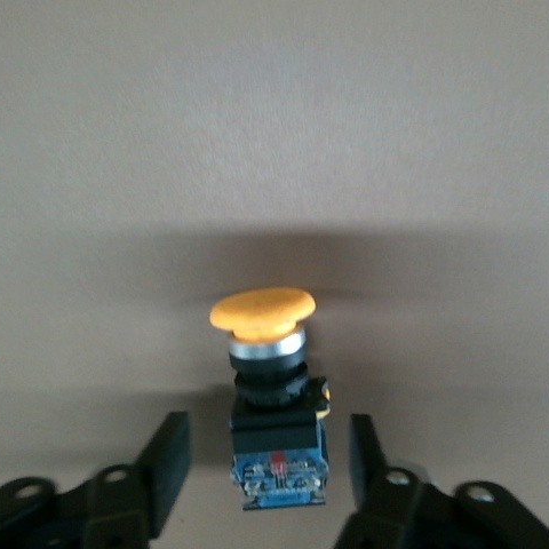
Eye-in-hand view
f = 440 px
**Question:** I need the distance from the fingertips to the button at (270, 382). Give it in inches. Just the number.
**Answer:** 0.8

